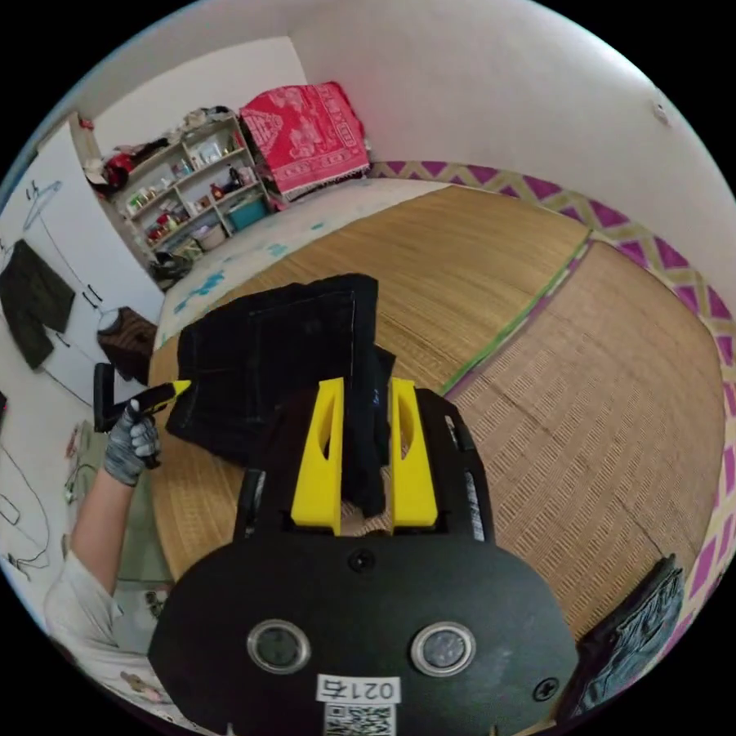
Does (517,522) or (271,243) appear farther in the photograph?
(271,243)

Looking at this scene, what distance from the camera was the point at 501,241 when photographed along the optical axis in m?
0.625

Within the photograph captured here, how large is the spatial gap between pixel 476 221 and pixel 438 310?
1.911 ft

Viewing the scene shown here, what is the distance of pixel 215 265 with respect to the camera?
1172mm

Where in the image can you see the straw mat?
[594,392]

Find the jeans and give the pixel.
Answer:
(285, 351)

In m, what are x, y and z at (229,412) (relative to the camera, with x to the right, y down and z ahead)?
(-0.249, 0.078, 0.366)

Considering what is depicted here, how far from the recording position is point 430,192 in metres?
1.095

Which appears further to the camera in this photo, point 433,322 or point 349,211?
point 349,211

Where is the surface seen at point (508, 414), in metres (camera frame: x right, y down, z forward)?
(0.221, 0.070, 0.318)

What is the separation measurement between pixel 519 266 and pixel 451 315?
1.008ft

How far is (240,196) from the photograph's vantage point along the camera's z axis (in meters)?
1.622

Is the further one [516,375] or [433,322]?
[433,322]

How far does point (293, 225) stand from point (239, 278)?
0.556 m

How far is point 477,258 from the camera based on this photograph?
0.579 m

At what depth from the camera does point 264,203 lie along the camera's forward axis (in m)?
1.758

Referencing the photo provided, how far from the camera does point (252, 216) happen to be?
1.752 metres

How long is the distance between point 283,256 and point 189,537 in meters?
1.000

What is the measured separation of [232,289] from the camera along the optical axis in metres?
0.819
